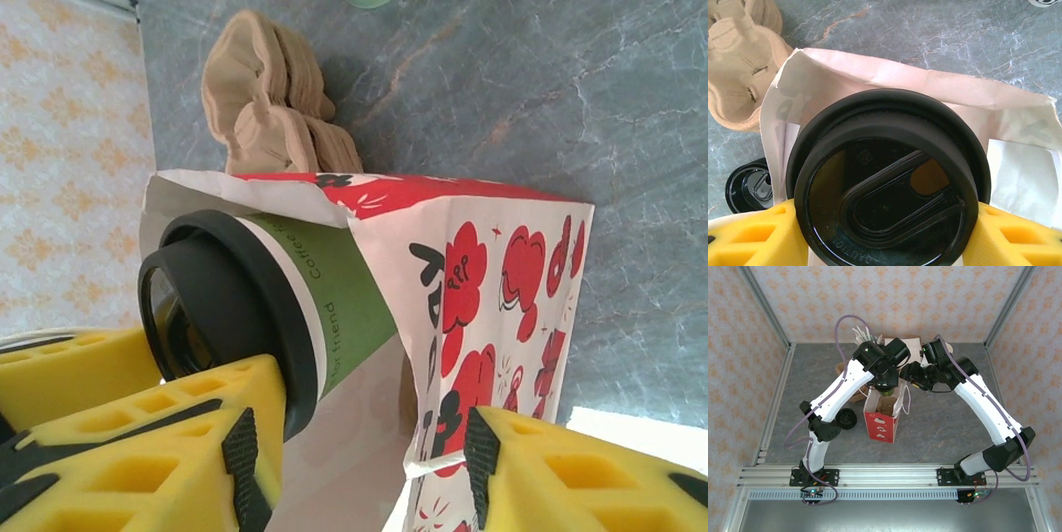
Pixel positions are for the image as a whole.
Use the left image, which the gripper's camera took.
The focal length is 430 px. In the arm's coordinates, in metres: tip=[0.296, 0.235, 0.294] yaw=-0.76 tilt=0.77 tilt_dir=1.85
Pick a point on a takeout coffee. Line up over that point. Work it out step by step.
Takeout coffee: at (332, 299)
Going straight down, the gripper lands at: (609, 283)
Gap right in the image ≈ -0.039 m
Gap up in the image ≈ 0.018 m (measured parallel to the ground, though from here the point appears below the landing spot)
Image right, in the arm's axes = (cos(yaw), sin(yaw)) = (cos(-0.76), sin(-0.76)) = (0.725, -0.689)
Image up, in the arm's axes = (-sin(yaw), cos(yaw)) = (0.689, 0.725)
Move = gap right · image right + gap up · image up = -0.039 · (0.725, -0.689) + 0.018 · (0.689, 0.725) = (-0.016, 0.040) m
Goal = tip + move = (0.296, 0.235) + (-0.016, 0.040) = (0.280, 0.275) m
Length of the move = √((-0.016)² + 0.040²) = 0.043 m
Already lined up (within 0.02 m)? 0.043 ≥ 0.02, so no
